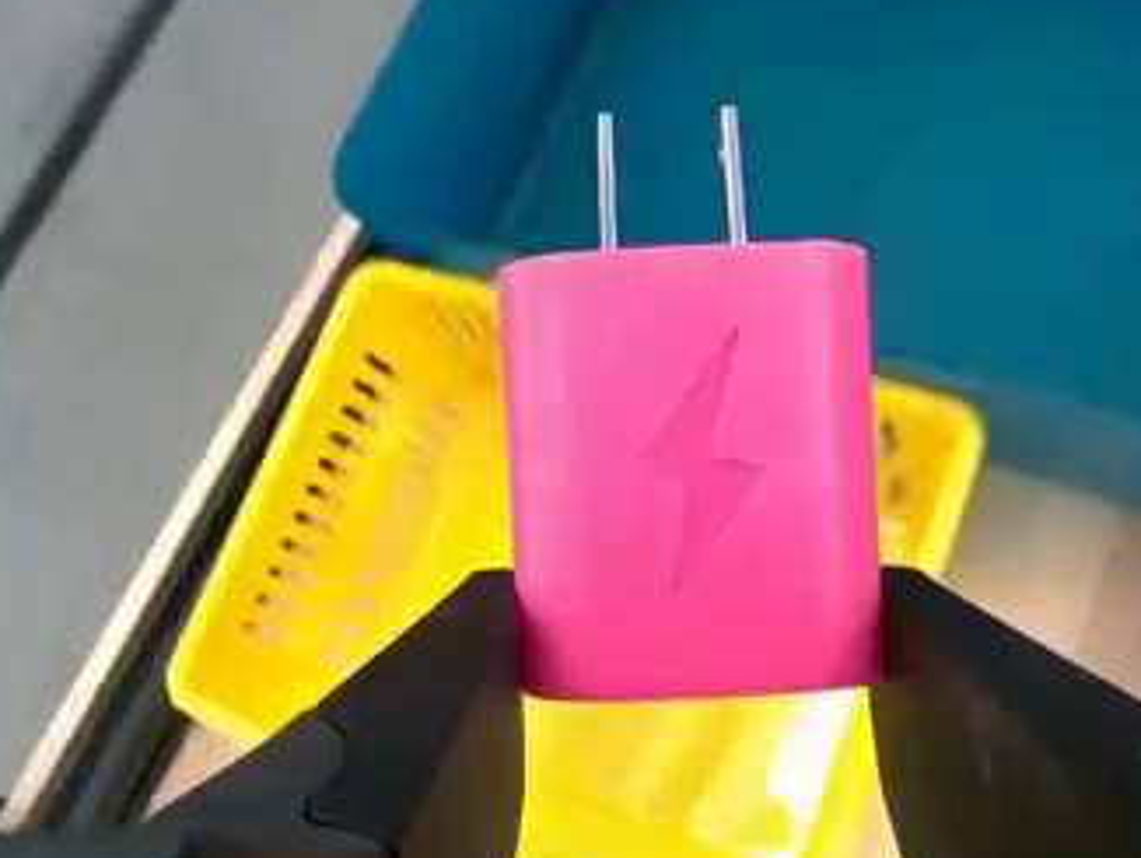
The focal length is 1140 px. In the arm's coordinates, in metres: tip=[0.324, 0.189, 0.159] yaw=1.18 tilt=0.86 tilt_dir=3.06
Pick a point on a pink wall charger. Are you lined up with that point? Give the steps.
Pink wall charger: pixel (684, 453)
Going straight down, the gripper lands at: (710, 625)
Gap right in the picture ≈ 0.003 m
Gap up in the picture ≈ 0.010 m
Picture right, in the arm's axes = (cos(yaw), sin(yaw)) = (cos(1.18), sin(1.18)) = (0.381, 0.925)
Picture up, in the arm's axes = (-sin(yaw), cos(yaw)) = (-0.925, 0.381)
Move = gap right * picture right + gap up * picture up = 0.003 * (0.381, 0.925) + 0.010 * (-0.925, 0.381) = (-0.008, 0.007) m
Target = tip + move = (0.324, 0.189) + (-0.008, 0.007) = (0.316, 0.196) m
Length of the move = sqrt((-0.008)^2 + 0.007^2) = 0.011 m
Lined up (within 0.02 m)? 0.011 < 0.02, so yes
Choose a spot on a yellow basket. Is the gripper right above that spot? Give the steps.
Yellow basket: pixel (355, 576)
Going straight down, the gripper lands at: (710, 625)
Gap right in the picture ≈ -0.126 m
Gap up in the picture ≈ 0.062 m
Picture right, in the arm's axes = (cos(yaw), sin(yaw)) = (cos(1.18), sin(1.18)) = (0.381, 0.925)
Picture up, in the arm's axes = (-sin(yaw), cos(yaw)) = (-0.925, 0.381)
Move = gap right * picture right + gap up * picture up = -0.126 * (0.381, 0.925) + 0.062 * (-0.925, 0.381) = (-0.105, -0.093) m
Target = tip + move = (0.324, 0.189) + (-0.105, -0.093) = (0.219, 0.096) m
Length of the move = sqrt((-0.105)^2 + (-0.093)^2) = 0.140 m
Lined up (within 0.02 m)? 0.140 >= 0.02, so no
